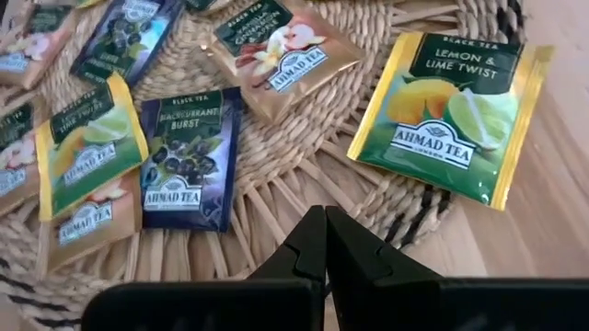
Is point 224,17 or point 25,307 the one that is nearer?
point 25,307

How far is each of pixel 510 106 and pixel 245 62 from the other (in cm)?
13.0

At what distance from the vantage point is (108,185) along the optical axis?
15.7cm

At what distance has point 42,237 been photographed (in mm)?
158

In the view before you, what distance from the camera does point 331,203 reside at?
0.13 metres

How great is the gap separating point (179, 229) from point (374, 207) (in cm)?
9.2

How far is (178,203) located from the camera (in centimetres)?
14.6

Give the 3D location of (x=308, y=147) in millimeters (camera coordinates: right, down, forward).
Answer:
(5, -9, 146)

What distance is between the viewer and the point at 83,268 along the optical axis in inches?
5.78

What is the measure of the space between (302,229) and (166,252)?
0.09m

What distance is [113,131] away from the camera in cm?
17.0

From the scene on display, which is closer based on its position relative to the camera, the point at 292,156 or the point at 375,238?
the point at 375,238

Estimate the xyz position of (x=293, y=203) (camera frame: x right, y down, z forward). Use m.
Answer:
(-0.002, 0.017, 0.137)

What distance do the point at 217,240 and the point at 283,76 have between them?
0.09m

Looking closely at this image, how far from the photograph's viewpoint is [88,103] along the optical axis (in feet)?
0.61

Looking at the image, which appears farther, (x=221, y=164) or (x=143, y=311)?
(x=221, y=164)

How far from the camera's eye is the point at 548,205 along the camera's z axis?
0.378 ft

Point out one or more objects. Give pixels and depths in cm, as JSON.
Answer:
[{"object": "lemon-lime sachet", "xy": [452, 116], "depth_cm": 12.8}]
